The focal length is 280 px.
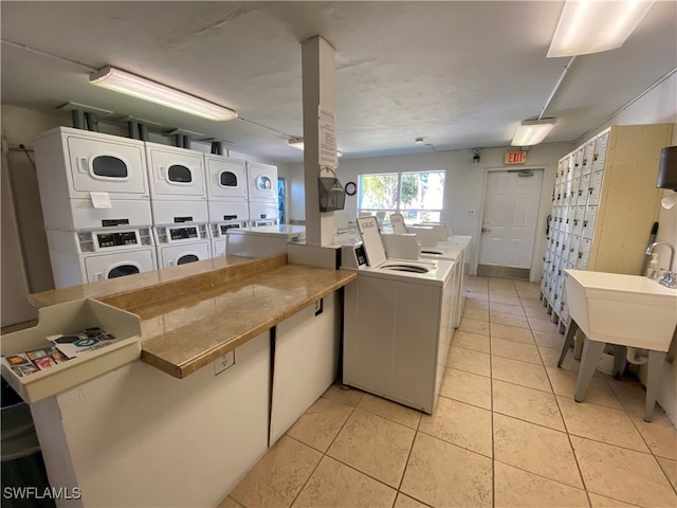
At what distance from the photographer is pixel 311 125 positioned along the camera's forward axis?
196 cm

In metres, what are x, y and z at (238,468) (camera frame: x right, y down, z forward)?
(-0.50, 1.08, 1.40)

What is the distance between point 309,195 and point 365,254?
2.00ft

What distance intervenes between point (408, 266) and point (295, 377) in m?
1.15

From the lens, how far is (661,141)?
2.12 m

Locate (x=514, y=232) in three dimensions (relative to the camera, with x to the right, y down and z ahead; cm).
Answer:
(333, -41, 523)

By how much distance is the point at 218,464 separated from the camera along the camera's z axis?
128 centimetres

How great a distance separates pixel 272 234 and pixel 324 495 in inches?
66.8

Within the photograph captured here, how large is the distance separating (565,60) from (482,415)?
2.64 metres

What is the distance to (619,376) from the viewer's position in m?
2.24

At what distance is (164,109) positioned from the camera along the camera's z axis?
3.19m

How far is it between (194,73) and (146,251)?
196cm

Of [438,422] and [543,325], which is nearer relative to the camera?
[438,422]

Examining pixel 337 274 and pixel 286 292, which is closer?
pixel 286 292

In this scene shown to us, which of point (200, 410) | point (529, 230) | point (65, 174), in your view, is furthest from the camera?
point (529, 230)

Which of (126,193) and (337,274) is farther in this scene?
(126,193)

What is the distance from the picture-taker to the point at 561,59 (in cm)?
205

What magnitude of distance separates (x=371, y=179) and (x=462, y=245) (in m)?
3.41

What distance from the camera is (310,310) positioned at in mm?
1784

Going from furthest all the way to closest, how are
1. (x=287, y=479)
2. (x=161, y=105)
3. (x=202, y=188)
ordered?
(x=202, y=188)
(x=161, y=105)
(x=287, y=479)

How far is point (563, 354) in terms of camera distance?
2393 mm

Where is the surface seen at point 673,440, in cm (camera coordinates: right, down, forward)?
(200, 111, 165)

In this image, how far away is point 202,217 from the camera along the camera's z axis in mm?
3723
